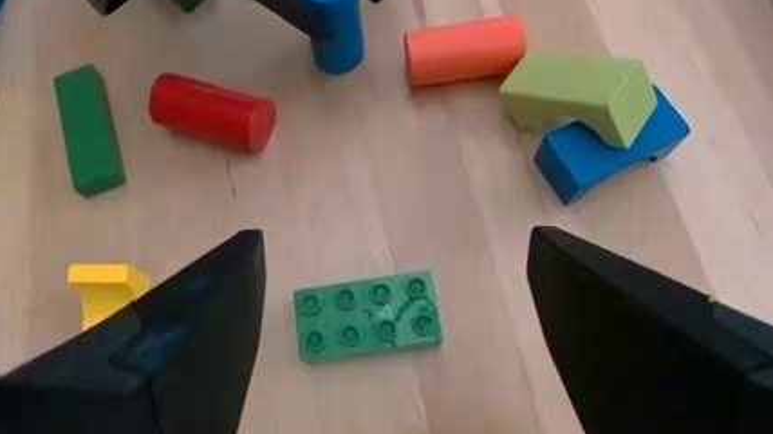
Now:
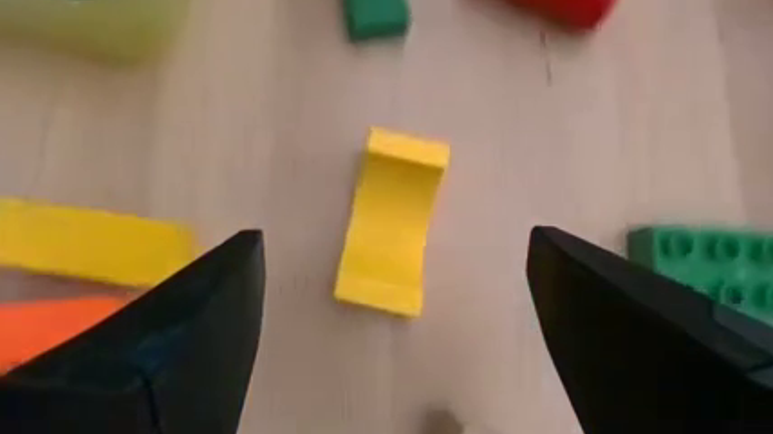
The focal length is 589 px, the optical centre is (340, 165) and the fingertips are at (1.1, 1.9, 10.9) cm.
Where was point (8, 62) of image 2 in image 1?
out of view
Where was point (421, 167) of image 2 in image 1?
[112, 285]
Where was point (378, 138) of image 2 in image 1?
[73, 271]
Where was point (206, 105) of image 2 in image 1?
out of view
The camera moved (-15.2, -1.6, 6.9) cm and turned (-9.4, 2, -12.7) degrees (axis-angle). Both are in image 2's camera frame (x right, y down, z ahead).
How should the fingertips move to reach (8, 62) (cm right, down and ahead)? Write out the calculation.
Match in image 1: out of view, so can't triangulate
Depth by eye ≈ 24.6 cm
Right of the camera = (x - centre x) * depth / focal length = (8 - 340) * 24.6 / 589 = -13.9 cm
Down from the camera = (y - centre y) * depth / focal length = (62 - 165) * 24.6 / 589 = -4.3 cm
Offset = (right, down, depth) - fingertips = (-13.9, -4.3, 24.6) - (1.1, 1.9, 10.9) = (-15.0, -6.2, 13.7) cm
Between the fingers? no
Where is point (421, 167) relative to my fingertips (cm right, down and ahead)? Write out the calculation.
Match in image 1: (112, 285)
Lens distortion: small
With the camera's turn undone = (112, 285) rotated by (9.4, -2, 12.7) degrees = (81, 134)
Disparity in x = 81 - 421 = -340 px
Pixels from centre = 81 - 340 = -259 px
Depth = (focal length * move right - pixels from centre * move ahead) / disparity = (589 * (-15.2) - (-259) * 6.9) / (-340) = (-8952.8 - (-1787.1)) / (-340) = -7165.7 / (-340) = 21.1 cm
Right of the camera = (x - centre x) * depth / focal length = (421 - 340) * 21.1 / 589 = 2.9 cm
Down from the camera = (y - centre y) * depth / focal length = (167 - 165) * 21.1 / 589 = 0.1 cm
Offset = (right, down, depth) - fingertips = (2.9, 0.1, 21.1) - (1.1, 1.9, 10.9) = (1.8, -1.8, 10.2) cm
Between the fingers? no
